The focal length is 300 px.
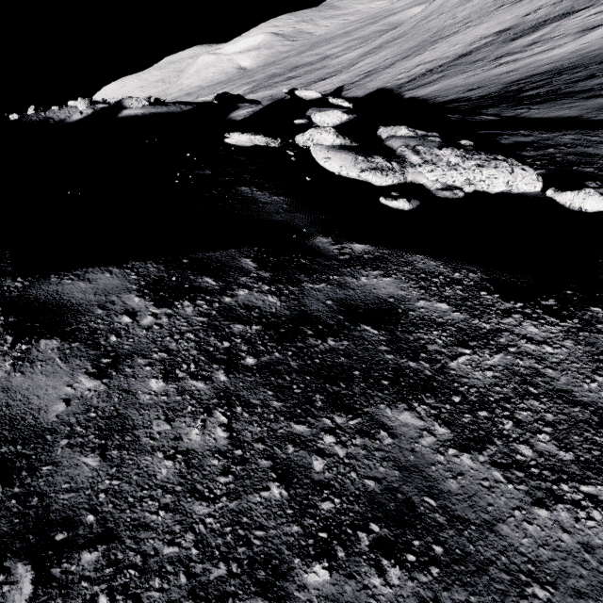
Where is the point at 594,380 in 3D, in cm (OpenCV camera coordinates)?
(191, 51, 196)

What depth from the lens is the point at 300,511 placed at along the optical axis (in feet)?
4.56

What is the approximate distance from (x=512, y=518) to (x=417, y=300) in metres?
1.52

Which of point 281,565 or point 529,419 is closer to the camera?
point 281,565

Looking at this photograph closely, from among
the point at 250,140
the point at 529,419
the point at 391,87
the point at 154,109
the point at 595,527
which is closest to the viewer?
the point at 595,527

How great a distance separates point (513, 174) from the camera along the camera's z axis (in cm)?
495

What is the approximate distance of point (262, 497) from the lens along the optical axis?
1.42 m

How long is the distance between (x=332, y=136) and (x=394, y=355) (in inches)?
173

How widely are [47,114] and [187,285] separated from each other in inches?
1061

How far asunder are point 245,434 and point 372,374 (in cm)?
88

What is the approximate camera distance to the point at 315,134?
532 cm

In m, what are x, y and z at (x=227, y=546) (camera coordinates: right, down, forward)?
(-0.31, 1.04, 1.28)

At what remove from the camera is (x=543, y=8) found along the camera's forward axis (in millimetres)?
26156

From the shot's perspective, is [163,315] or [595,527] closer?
[595,527]

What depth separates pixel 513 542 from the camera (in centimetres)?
135

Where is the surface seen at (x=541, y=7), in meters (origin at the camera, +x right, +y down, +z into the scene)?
(21.18, -26.00, 26.62)

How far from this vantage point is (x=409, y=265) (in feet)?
9.48

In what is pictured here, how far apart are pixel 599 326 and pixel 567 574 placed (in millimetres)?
1808

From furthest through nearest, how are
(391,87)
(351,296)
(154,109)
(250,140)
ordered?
(391,87)
(154,109)
(250,140)
(351,296)

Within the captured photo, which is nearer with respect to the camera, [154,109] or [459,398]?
[459,398]

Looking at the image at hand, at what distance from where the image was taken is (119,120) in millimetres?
19438

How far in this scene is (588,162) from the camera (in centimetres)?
567

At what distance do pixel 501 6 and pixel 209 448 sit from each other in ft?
173
